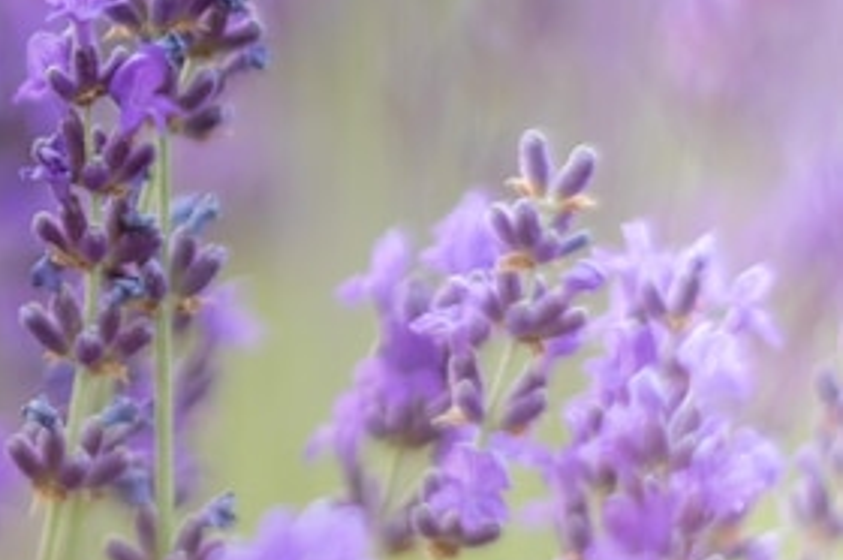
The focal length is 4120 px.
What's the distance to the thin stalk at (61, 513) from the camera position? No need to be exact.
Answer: 46 centimeters
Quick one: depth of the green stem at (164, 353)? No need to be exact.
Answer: 44 centimeters
